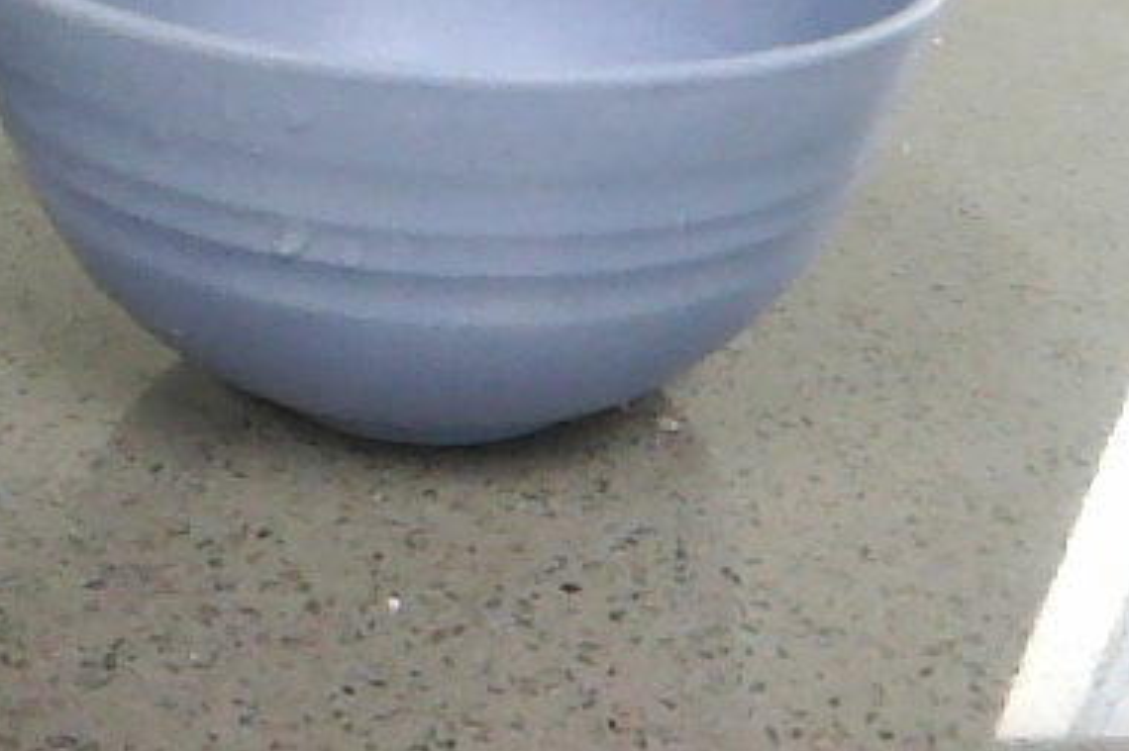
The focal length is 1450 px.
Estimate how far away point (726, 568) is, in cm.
21.9
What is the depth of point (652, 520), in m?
0.228
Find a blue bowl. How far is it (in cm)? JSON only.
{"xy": [441, 155], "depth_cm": 17.3}
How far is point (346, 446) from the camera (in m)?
0.240
